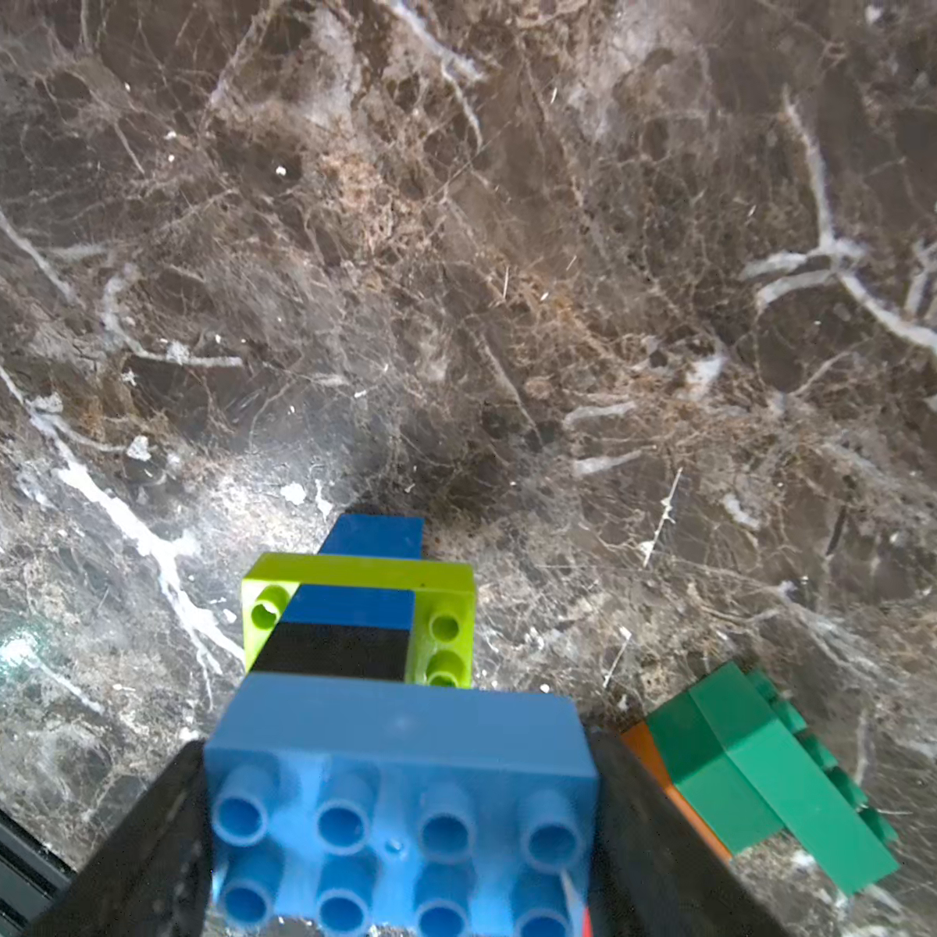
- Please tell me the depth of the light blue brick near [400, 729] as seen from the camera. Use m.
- The light blue brick near [400, 729] sits about 0.090m away.
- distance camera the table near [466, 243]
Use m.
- Around 0.175m.
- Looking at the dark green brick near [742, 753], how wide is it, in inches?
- About 0.8in.
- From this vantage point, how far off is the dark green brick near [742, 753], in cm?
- It's 16.6cm away.
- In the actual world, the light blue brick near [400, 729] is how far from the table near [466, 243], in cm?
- Around 14.2cm, point to point.
